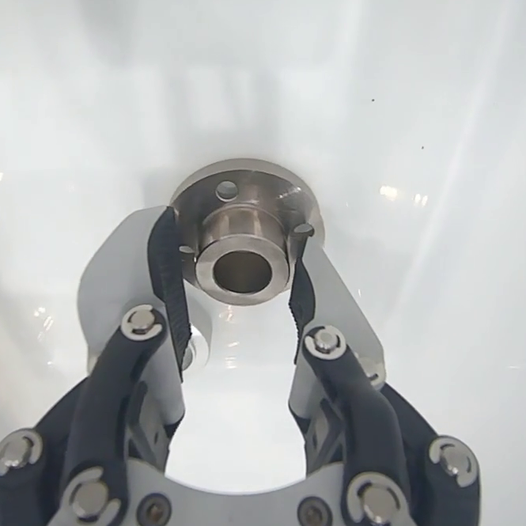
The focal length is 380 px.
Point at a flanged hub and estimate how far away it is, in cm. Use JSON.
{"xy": [247, 246], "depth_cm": 11.9}
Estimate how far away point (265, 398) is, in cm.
20.6
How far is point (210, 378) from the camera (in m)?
0.19
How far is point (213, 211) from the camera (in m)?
0.12
